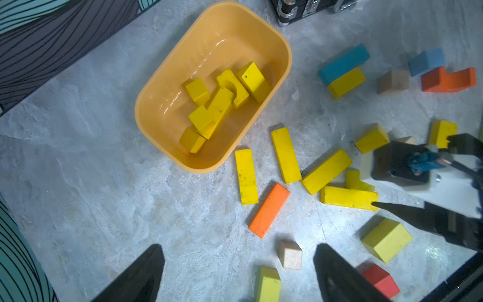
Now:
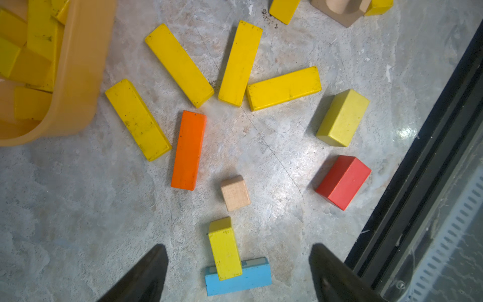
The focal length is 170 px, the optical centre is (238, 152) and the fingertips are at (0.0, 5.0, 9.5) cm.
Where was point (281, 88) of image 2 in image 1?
[348, 197]
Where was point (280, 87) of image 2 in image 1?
[347, 197]
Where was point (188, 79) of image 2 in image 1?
[288, 164]
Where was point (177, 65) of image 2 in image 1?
[285, 153]
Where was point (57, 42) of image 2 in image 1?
[223, 114]
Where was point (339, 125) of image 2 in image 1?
[384, 245]
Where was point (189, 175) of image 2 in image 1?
[263, 226]
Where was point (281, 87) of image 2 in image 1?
[348, 197]
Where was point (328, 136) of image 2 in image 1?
[373, 248]
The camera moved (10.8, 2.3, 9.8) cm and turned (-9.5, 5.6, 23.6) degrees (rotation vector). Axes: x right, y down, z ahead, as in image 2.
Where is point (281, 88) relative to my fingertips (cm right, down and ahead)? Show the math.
In image 1: (348, 197)
Lens distortion: small
With the camera's turn undone = (348, 197) rotated by (9.5, -5.6, -23.6) degrees = (328, 126)
Parallax in x = 328 − 281 = 47 px
Pixels from centre = 328 − 238 = 90 px
Depth = (focal length × move right − pixels from centre × move ahead) ÷ parallax = (170 × 10.8 − 90 × 9.8) ÷ 47 = (1836 − 882) ÷ 47 = 954 ÷ 47 = 20.3 cm
Right of the camera ≈ 5.1 cm
Down from the camera ≈ -7.3 cm
Offset = (right, down, depth) − fingertips = (5.1, -7.3, 20.3) − (0.0, 5.0, 9.5) = (5.1, -12.3, 10.8) cm
Between the fingers? no
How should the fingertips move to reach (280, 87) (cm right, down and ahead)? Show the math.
In image 1: (347, 197)
Lens distortion: small
With the camera's turn undone = (347, 197) rotated by (9.5, -5.6, -23.6) degrees = (327, 126)
Parallax in x = 327 − 280 = 47 px
Pixels from centre = 327 − 238 = 89 px
Depth = (focal length × move right − pixels from centre × move ahead) ÷ parallax = (170 × 10.8 − 89 × 9.8) ÷ 47 = (1836 − 872.2) ÷ 47 = 963.8 ÷ 47 = 20.5 cm
Right of the camera ≈ 5.0 cm
Down from the camera ≈ -7.4 cm
Offset = (right, down, depth) − fingertips = (5.0, -7.4, 20.5) − (0.0, 5.0, 9.5) = (5.0, -12.4, 11.0) cm
Between the fingers? no
